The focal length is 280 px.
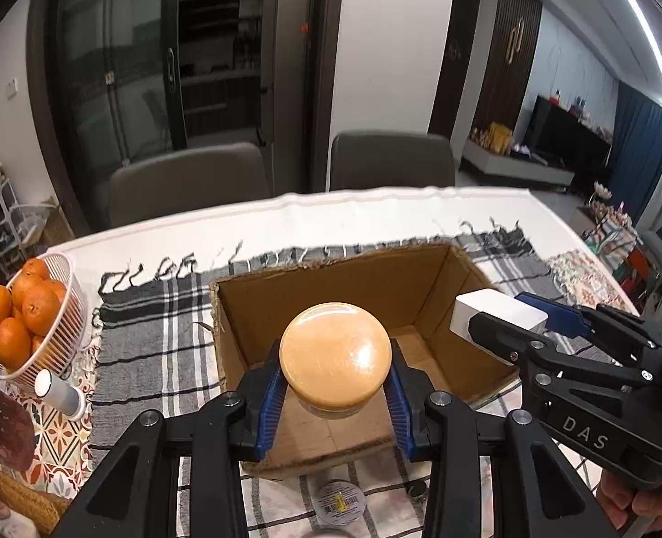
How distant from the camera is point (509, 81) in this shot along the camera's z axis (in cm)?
190.1

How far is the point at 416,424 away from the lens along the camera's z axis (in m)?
0.067

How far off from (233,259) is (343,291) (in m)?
0.250

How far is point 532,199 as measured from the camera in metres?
0.735

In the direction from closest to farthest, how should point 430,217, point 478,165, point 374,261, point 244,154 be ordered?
point 374,261 < point 244,154 < point 430,217 < point 478,165

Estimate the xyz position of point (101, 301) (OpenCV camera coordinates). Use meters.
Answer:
(-0.385, 0.051, 0.348)

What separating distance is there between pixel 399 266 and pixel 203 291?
0.934 ft

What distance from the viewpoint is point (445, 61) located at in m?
2.349

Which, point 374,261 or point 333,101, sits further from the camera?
point 333,101

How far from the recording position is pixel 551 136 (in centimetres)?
232.0

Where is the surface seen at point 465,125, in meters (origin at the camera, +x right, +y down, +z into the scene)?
(1.383, -1.493, 2.380)

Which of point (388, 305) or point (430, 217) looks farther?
point (430, 217)

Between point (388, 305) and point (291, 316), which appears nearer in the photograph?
point (291, 316)

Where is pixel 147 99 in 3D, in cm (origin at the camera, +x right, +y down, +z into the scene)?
(-99.9, -92.7, 106.8)

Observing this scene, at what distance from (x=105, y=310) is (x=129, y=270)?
91 millimetres

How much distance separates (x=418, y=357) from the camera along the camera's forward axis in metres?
0.325

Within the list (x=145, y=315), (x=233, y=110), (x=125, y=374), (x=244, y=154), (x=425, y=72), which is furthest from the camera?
(x=233, y=110)

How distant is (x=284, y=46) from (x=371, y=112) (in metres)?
0.590

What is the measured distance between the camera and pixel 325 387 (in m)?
0.086

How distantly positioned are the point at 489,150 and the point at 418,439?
9.340 ft

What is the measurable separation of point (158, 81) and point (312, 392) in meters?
1.776

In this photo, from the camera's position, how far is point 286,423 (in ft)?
0.851

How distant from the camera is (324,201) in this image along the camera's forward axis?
0.575 meters
